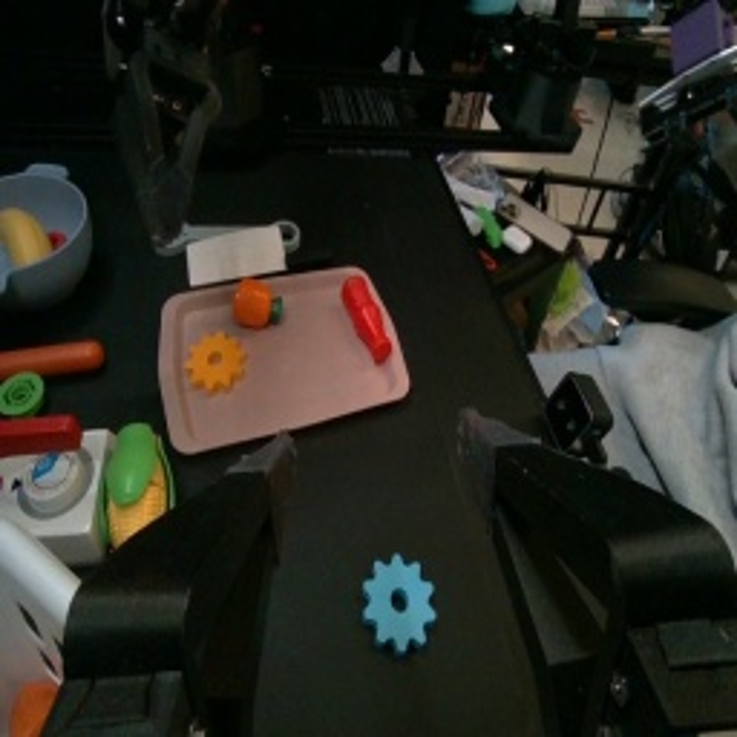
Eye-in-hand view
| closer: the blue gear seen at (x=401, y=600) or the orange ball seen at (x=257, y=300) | blue gear |
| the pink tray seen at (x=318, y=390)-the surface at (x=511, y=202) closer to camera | pink tray seen at (x=318, y=390) |
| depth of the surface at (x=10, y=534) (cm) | 22 |
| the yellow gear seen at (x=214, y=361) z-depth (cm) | 44 |
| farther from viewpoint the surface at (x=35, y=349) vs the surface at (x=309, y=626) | surface at (x=35, y=349) |
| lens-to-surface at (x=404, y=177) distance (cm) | 66 |
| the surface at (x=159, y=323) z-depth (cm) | 46 |
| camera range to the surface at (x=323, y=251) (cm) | 54 |
